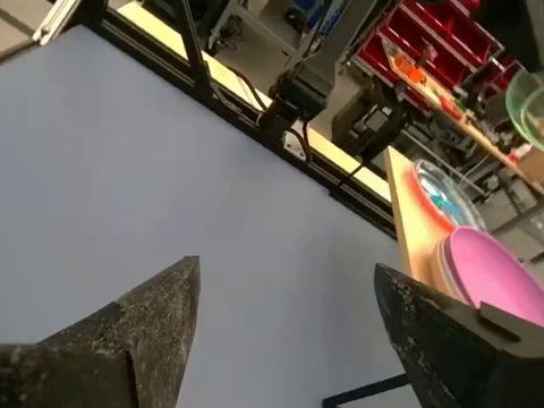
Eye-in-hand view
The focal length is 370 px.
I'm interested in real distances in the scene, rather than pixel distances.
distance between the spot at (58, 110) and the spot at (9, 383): 0.48 m
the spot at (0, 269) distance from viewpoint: 0.29 m
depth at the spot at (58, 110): 0.44 m
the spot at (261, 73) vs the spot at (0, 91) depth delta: 2.34 m
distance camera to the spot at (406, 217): 0.49 m
